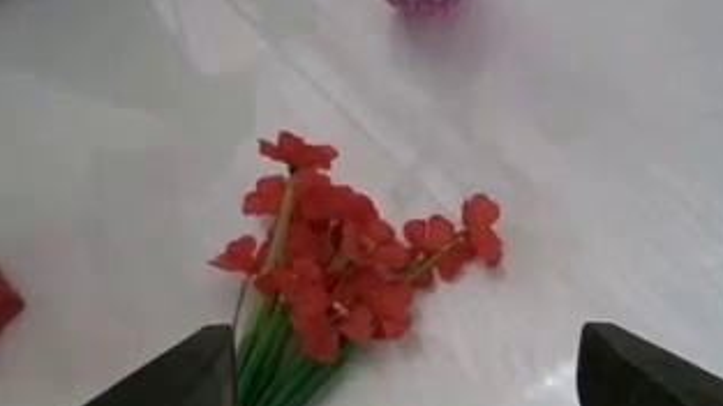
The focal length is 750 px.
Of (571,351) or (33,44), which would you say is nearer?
(571,351)

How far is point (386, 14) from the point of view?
1.487ft

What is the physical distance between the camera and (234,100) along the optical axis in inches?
17.64

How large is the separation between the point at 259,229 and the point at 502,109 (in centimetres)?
14.3

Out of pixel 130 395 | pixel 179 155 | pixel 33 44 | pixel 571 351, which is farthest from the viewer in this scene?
pixel 33 44

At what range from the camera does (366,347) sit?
13.81 inches

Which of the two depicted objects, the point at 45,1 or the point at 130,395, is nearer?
the point at 130,395

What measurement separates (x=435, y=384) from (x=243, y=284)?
110 millimetres

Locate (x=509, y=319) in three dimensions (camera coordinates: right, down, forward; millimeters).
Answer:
(67, 53, 342)

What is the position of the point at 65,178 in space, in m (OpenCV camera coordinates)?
(-0.180, -0.015, 0.450)

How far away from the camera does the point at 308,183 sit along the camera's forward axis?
348 millimetres

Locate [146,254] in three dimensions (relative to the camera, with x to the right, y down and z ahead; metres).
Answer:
(-0.118, 0.029, 0.408)

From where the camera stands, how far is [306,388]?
1.099ft

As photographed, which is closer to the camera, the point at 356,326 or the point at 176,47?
the point at 356,326

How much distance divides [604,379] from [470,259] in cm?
26.5

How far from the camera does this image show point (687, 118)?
37.2 cm

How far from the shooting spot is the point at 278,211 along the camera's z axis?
34.7cm

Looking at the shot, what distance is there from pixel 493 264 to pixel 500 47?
0.136 m

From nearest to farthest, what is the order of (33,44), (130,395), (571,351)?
(130,395) < (571,351) < (33,44)

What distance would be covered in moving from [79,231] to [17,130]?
0.103m

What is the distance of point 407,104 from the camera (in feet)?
1.367

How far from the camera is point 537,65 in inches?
16.12

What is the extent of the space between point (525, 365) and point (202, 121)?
23.7 centimetres
